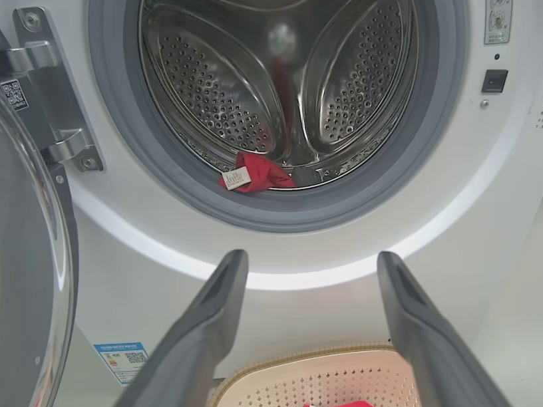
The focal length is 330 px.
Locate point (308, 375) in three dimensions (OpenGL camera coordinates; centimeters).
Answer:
(4.8, -22.3, -41.2)

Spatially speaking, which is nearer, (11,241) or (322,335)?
(11,241)

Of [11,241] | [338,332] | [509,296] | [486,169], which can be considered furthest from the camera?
[509,296]

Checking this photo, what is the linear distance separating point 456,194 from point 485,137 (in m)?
0.07

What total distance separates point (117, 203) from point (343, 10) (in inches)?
17.57

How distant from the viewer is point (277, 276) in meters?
0.40

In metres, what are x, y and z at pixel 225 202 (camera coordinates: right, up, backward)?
(-0.046, 0.001, -0.349)

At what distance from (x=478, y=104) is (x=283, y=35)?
16.15 inches

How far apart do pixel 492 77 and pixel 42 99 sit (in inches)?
14.56

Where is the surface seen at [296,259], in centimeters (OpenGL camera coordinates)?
(3.1, -6.8, -38.8)

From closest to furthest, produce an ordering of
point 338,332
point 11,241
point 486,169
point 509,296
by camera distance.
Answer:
point 11,241
point 486,169
point 338,332
point 509,296

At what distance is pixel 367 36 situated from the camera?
516 millimetres

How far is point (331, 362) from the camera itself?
0.41m

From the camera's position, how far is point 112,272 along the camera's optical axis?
378 millimetres

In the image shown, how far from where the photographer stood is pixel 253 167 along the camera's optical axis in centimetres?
39.5

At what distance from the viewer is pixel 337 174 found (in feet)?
1.30

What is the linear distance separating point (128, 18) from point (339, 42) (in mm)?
387

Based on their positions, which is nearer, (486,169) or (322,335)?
(486,169)

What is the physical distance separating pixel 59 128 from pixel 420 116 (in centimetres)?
31.6

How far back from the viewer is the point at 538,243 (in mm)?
720

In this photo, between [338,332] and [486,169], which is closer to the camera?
[486,169]

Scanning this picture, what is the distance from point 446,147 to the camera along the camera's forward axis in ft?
1.00

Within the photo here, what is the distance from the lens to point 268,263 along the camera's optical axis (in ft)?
1.28
